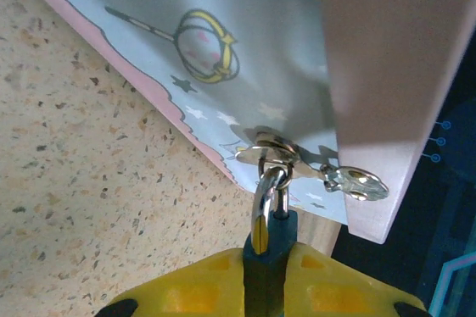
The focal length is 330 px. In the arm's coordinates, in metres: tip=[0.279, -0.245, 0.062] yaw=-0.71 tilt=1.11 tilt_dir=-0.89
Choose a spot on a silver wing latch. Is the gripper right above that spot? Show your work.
Silver wing latch: pixel (355, 183)
Spot straight below the gripper: (129, 202)
Error right in the image ≈ 0.017 m
Error up in the image ≈ 0.024 m
Image right, in the arm's axes = (cos(yaw), sin(yaw)) = (cos(-0.71), sin(-0.71)) = (0.758, -0.652)
Image up, in the arm's axes = (-sin(yaw), cos(yaw)) = (0.652, 0.758)
Move = error right × image right + error up × image up = 0.017 × (0.758, -0.652) + 0.024 × (0.652, 0.758) = (0.029, 0.007) m
New position = tip + move = (0.279, -0.245) + (0.029, 0.007) = (0.308, -0.238) m
Distance to move = √(0.029² + 0.007²) = 0.030 m
Lined up (within 0.02 m)? 0.030 ≥ 0.02, so no
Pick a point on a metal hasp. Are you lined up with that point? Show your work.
Metal hasp: pixel (272, 148)
Spot straight below the gripper: (129, 202)
Error right in the image ≈ 0.012 m
Error up in the image ≈ 0.032 m
Image right, in the arm's axes = (cos(yaw), sin(yaw)) = (cos(-0.71), sin(-0.71)) = (0.758, -0.652)
Image up, in the arm's axes = (-sin(yaw), cos(yaw)) = (0.652, 0.758)
Move = error right × image right + error up × image up = 0.012 × (0.758, -0.652) + 0.032 × (0.652, 0.758) = (0.030, 0.016) m
New position = tip + move = (0.279, -0.245) + (0.030, 0.016) = (0.309, -0.229) m
Distance to move = √(0.030² + 0.016²) = 0.034 m
Lined up (within 0.02 m)? 0.034 ≥ 0.02, so no
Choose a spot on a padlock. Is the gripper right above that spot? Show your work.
Padlock: pixel (268, 266)
Spot straight below the gripper: (129, 202)
Error right in the image ≈ -0.006 m (measured parallel to the ground, though from here the point appears right of the landing spot)
Error up in the image ≈ 0.010 m (measured parallel to the ground, though from here the point appears below the landing spot)
Image right, in the arm's axes = (cos(yaw), sin(yaw)) = (cos(-0.71), sin(-0.71)) = (0.758, -0.652)
Image up, in the arm's axes = (-sin(yaw), cos(yaw)) = (0.652, 0.758)
Move = error right × image right + error up × image up = -0.006 × (0.758, -0.652) + 0.010 × (0.652, 0.758) = (0.002, 0.011) m
New position = tip + move = (0.279, -0.245) + (0.002, 0.011) = (0.281, -0.234) m
Distance to move = √(0.002² + 0.011²) = 0.011 m
Lined up (within 0.02 m)? 0.011 < 0.02, so yes
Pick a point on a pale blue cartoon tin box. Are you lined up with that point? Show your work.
Pale blue cartoon tin box: pixel (243, 25)
Spot straight below the gripper: (129, 202)
Error right in the image ≈ -0.002 m
Error up in the image ≈ 0.067 m
Image right, in the arm's axes = (cos(yaw), sin(yaw)) = (cos(-0.71), sin(-0.71)) = (0.758, -0.652)
Image up, in the arm's axes = (-sin(yaw), cos(yaw)) = (0.652, 0.758)
Move = error right × image right + error up × image up = -0.002 × (0.758, -0.652) + 0.067 × (0.652, 0.758) = (0.042, 0.052) m
New position = tip + move = (0.279, -0.245) + (0.042, 0.052) = (0.321, -0.193) m
Distance to move = √(0.042² + 0.052²) = 0.067 m
Lined up (within 0.02 m)? 0.067 ≥ 0.02, so no
